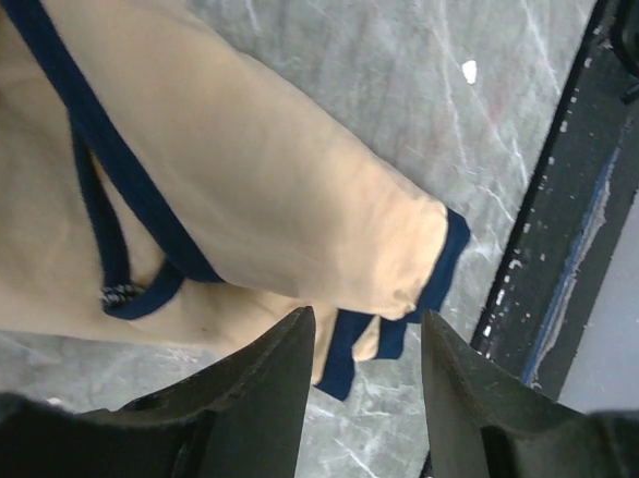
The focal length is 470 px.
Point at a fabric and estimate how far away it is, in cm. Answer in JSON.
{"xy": [256, 200], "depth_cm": 14.6}
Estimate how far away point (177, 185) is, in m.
0.130
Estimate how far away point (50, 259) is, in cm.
11.8
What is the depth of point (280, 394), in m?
0.099
